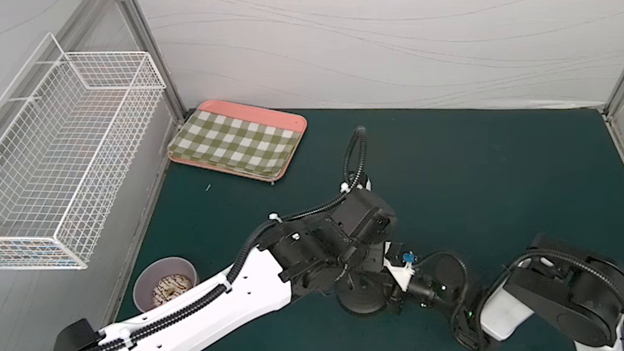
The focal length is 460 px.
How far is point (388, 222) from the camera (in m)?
0.590
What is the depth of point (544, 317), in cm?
54.5
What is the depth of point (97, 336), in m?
0.424
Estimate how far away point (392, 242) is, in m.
0.764
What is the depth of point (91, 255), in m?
0.619
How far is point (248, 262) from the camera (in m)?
0.504
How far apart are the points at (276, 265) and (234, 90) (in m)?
0.819
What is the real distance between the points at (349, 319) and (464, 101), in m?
0.655
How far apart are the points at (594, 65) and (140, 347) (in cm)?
115.8
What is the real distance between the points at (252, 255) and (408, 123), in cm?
75.4
